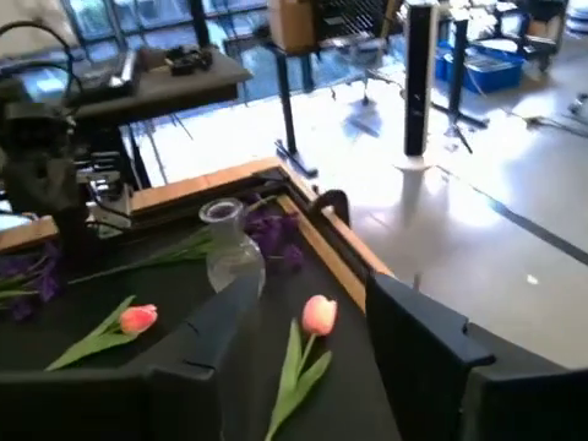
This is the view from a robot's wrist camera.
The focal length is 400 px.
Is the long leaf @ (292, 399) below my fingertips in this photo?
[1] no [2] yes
2
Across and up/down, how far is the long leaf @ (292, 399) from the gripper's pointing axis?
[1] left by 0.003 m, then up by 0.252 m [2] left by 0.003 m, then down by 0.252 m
2
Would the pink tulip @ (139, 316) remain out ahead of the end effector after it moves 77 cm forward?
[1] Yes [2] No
2
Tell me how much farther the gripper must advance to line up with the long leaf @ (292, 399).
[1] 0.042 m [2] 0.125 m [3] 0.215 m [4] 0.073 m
3
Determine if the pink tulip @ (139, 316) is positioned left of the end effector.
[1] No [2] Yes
2
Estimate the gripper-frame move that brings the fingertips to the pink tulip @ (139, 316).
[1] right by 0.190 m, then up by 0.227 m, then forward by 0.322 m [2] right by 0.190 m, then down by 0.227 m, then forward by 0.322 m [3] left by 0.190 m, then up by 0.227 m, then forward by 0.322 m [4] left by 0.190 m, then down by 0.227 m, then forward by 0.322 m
4
